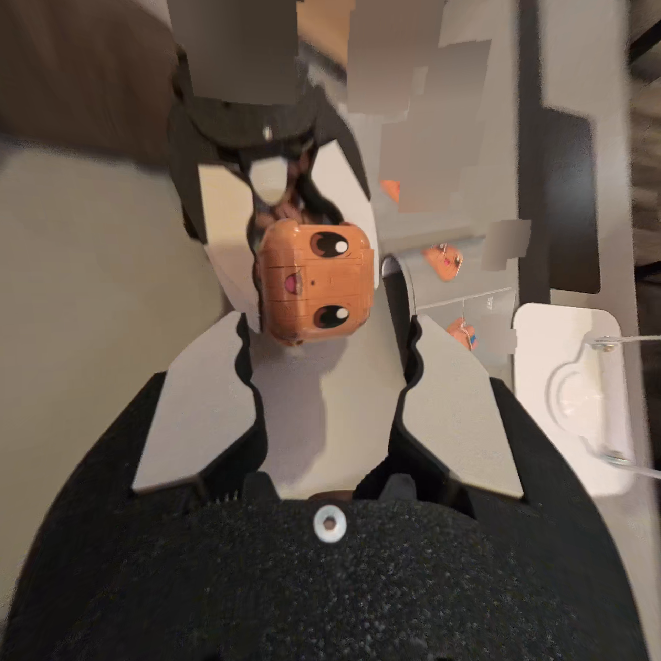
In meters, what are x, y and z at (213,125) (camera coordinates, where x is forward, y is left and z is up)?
(0.144, 0.061, 0.106)

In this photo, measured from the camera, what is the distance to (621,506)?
34.2 centimetres

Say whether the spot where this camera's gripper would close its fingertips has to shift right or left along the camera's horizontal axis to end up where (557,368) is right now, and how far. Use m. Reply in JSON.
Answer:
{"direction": "right", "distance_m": 0.279}

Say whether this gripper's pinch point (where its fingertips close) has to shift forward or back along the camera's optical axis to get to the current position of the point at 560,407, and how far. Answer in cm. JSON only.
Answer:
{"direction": "forward", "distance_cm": 18.4}

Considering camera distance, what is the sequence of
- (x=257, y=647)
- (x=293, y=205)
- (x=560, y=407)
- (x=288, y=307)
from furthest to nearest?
(x=560, y=407), (x=293, y=205), (x=288, y=307), (x=257, y=647)

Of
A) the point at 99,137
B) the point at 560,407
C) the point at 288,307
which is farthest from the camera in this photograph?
the point at 560,407

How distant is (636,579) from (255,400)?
1.783 feet

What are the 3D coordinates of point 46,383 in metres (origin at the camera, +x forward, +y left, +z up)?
(0.233, 0.239, -0.045)

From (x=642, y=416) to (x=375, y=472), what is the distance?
37.6cm

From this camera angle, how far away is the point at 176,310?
26.0 centimetres

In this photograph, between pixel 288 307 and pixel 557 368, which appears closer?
pixel 288 307

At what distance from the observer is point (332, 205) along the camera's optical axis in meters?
0.169

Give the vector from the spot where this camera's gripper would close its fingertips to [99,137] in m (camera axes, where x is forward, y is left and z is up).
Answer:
(0.090, 0.195, 0.154)

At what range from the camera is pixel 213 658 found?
37 mm

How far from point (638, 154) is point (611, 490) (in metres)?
2.299

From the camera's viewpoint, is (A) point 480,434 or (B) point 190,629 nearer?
(B) point 190,629

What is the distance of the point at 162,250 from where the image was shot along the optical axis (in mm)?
262

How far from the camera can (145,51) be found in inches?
7.80

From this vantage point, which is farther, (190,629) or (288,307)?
(288,307)

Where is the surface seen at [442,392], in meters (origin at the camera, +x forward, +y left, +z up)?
(0.083, -0.033, -0.019)

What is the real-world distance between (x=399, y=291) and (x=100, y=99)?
0.303 metres

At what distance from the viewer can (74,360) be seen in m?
0.239

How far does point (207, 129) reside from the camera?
0.143 metres

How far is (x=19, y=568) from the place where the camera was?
0.711ft

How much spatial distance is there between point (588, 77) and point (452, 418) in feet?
1.990

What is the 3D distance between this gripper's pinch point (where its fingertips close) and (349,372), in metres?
0.156

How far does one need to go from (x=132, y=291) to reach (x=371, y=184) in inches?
10.43
